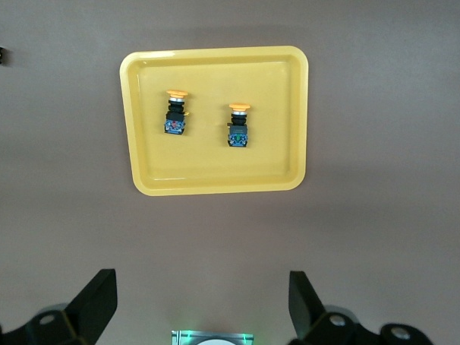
How far in the gripper's pointing direction does the yellow-orange cap seen at 174,93 lie beyond the fingertips? -> 37.9 centimetres
does the gripper need to shift right to line up with the yellow tray seen at 192,163
Reply YES or NO. -> NO
Checking alignment with the yellow-orange cap seen at 174,93: does the arm go left or right? -> Left
Teleop check — nudging the hand 84 centimetres forward, would it still be short of the yellow tray seen at 192,163? Reply YES or NO. -> NO
